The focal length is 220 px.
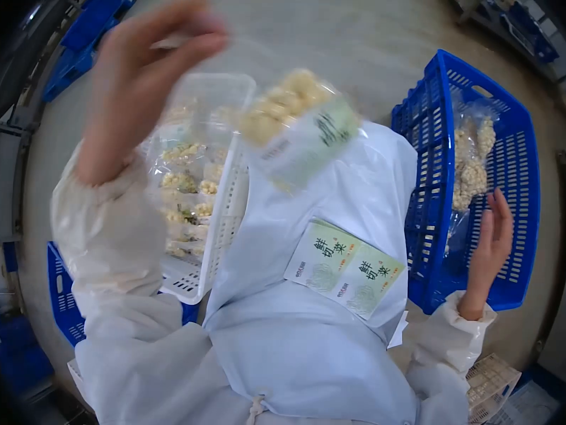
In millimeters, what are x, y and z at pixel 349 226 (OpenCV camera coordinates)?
(103, 22, 323)

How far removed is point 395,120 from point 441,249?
570mm

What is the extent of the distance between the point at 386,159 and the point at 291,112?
0.547 feet

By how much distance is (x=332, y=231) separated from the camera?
33.5cm

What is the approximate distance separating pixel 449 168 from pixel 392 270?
252 millimetres

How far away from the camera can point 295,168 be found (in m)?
0.246

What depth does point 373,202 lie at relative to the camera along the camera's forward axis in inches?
11.83

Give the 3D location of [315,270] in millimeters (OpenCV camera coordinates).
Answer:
(57, 101, 364)

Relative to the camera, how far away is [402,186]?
299 millimetres

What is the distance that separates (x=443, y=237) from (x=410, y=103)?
47.0 cm

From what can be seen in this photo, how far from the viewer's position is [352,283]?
34.3 cm

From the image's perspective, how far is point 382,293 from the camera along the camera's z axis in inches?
12.74

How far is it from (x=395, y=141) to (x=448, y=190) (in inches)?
7.19

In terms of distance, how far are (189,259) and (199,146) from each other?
40.3 centimetres

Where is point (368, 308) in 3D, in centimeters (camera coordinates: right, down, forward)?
(15.1, 17.1, 33.7)

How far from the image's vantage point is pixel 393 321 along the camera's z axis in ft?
1.148

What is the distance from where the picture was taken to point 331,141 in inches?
8.85

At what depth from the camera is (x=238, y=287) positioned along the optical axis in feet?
1.161
